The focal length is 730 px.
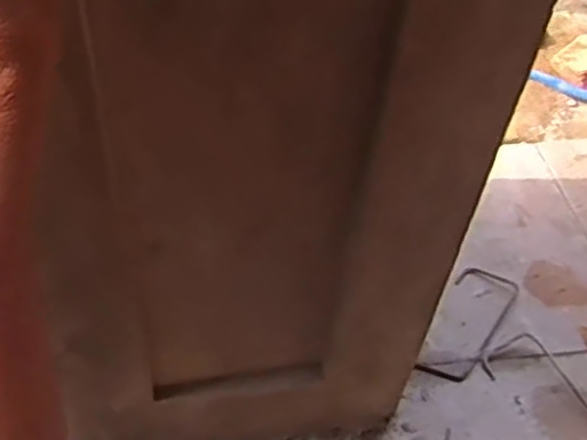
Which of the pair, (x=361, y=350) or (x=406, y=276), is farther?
(x=361, y=350)

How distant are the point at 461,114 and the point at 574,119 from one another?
893mm

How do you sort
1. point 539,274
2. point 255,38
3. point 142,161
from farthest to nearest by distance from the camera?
point 539,274 > point 142,161 > point 255,38

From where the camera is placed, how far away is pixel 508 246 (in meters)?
1.038

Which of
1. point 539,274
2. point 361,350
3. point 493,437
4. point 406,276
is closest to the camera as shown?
point 406,276

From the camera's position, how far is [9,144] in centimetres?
26.8

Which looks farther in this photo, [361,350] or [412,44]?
[361,350]

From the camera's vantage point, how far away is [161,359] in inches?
26.13

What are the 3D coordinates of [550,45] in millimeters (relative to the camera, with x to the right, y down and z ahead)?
(497, -339, 1439)

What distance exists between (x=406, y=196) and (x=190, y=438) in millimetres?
378

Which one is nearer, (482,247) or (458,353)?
(458,353)

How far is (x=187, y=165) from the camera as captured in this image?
19.10 inches

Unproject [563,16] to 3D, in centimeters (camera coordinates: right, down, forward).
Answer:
(60.5, -45.7, 167.0)

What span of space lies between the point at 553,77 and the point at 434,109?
3.199 ft

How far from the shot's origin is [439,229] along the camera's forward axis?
22.50 inches

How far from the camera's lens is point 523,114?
1270 millimetres

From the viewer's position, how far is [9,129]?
268mm

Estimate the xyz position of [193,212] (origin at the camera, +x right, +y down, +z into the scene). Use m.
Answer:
(-0.071, -0.006, 0.517)

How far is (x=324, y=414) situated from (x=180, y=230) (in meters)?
0.328

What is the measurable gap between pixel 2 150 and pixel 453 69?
0.278 meters

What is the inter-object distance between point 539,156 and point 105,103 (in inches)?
35.12

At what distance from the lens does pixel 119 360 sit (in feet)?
2.099

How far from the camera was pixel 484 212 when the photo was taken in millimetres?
1064
